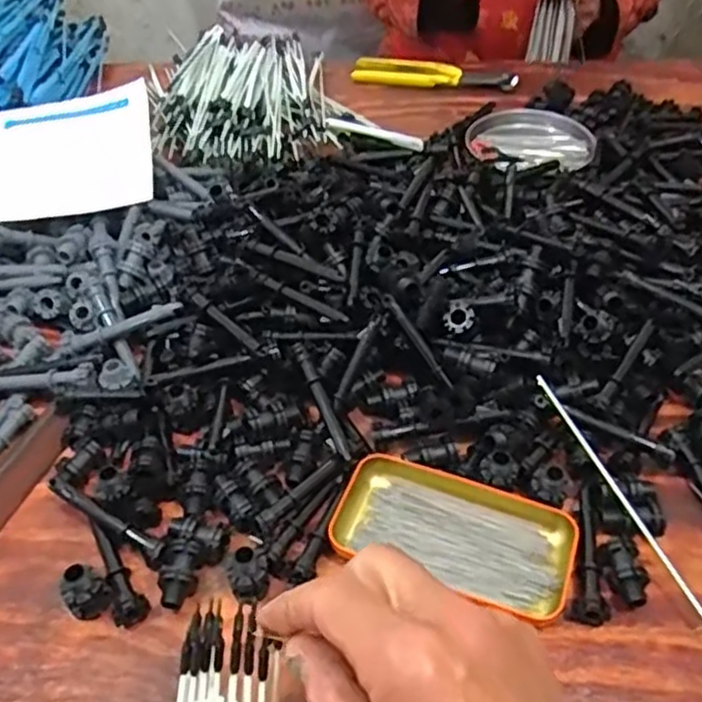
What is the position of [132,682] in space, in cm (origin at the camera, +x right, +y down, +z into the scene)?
(-12.5, 18.9, 41.3)

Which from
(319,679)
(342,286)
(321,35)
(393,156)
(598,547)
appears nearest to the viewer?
(319,679)

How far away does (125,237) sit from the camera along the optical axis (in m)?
0.64

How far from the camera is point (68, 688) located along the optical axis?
40.9 cm

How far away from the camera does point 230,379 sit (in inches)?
21.28

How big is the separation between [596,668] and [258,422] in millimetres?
258

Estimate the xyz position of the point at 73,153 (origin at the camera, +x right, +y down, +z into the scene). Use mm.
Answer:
(-286, -204, 748)

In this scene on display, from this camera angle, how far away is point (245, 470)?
0.49m

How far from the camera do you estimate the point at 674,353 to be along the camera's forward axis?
1.775 ft

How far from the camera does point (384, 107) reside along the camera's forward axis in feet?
3.08

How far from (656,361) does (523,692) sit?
1.173ft

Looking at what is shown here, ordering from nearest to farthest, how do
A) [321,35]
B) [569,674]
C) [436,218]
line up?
[569,674]
[436,218]
[321,35]

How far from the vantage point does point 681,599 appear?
1.435 ft

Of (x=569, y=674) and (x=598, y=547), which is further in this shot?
(x=598, y=547)

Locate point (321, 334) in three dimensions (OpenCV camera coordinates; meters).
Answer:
(-0.022, -0.013, 0.548)

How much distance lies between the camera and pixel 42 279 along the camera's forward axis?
2.051 ft

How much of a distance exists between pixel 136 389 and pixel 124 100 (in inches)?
13.84

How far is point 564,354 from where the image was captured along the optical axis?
21.42 inches

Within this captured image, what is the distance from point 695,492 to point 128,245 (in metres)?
0.49

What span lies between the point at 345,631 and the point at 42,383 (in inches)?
15.40

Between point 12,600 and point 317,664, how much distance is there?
0.27 m

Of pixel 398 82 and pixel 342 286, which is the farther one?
pixel 398 82

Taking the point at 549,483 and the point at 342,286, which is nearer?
the point at 549,483
